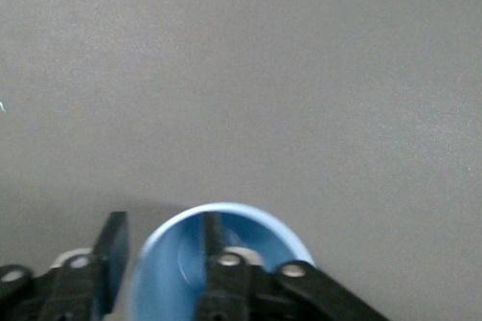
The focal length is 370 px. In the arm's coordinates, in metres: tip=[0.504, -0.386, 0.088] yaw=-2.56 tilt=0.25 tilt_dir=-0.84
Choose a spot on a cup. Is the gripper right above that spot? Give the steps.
Cup: at (176, 287)
Where the gripper would land: (171, 234)
Gap right in the picture ≈ 0.003 m
Gap up in the picture ≈ -0.027 m
Picture right, in the arm's axes = (cos(yaw), sin(yaw)) = (cos(-2.56), sin(-2.56)) = (-0.836, -0.549)
Picture up, in the arm's axes = (-sin(yaw), cos(yaw)) = (0.549, -0.836)
Move = gap right * picture right + gap up * picture up = 0.003 * (-0.836, -0.549) + (-0.027) * (0.549, -0.836) = (-0.017, 0.021) m
Goal = tip + move = (0.504, -0.386) + (-0.017, 0.021) = (0.487, -0.365) m
Length of the move = sqrt((-0.017)^2 + 0.021^2) = 0.027 m
Lined up (within 0.02 m)? 0.027 >= 0.02, so no
